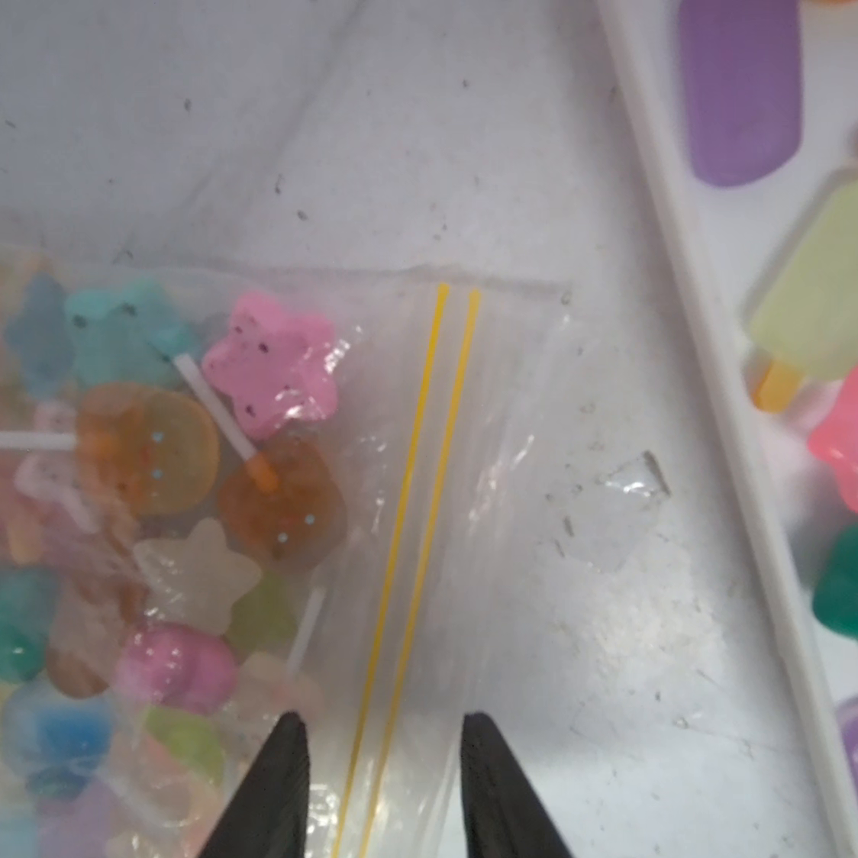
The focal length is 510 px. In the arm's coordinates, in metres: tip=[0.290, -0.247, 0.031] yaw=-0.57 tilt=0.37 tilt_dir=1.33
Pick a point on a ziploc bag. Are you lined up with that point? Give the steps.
Ziploc bag: at (243, 491)
Spot straight below the gripper: (399, 704)
Offset right in the picture ≈ -0.026 m
Offset up in the picture ≈ 0.044 m
Picture right, in the arm's axes = (cos(yaw), sin(yaw)) = (cos(-0.57), sin(-0.57)) = (0.842, -0.540)
Picture up, in the arm's axes = (-sin(yaw), cos(yaw)) = (0.540, 0.842)
Move = offset right * picture right + offset up * picture up = -0.026 * (0.842, -0.540) + 0.044 * (0.540, 0.842) = (0.002, 0.051) m
Goal = tip + move = (0.290, -0.247) + (0.002, 0.051) = (0.292, -0.196) m
Length of the move = sqrt(0.002^2 + 0.051^2) = 0.051 m
Lined up (within 0.02 m)? 0.051 >= 0.02, so no
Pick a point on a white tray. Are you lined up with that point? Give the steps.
White tray: at (731, 230)
Spot straight below the gripper: (399, 704)
Offset right in the picture ≈ 0.054 m
Offset up in the picture ≈ 0.084 m
Picture right, in the arm's axes = (cos(yaw), sin(yaw)) = (cos(-0.57), sin(-0.57)) = (0.842, -0.540)
Picture up, in the arm's axes = (-sin(yaw), cos(yaw)) = (0.540, 0.842)
Move = offset right * picture right + offset up * picture up = 0.054 * (0.842, -0.540) + 0.084 * (0.540, 0.842) = (0.091, 0.042) m
Goal = tip + move = (0.290, -0.247) + (0.091, 0.042) = (0.381, -0.205) m
Length of the move = sqrt(0.091^2 + 0.042^2) = 0.100 m
Lined up (within 0.02 m)? 0.100 >= 0.02, so no
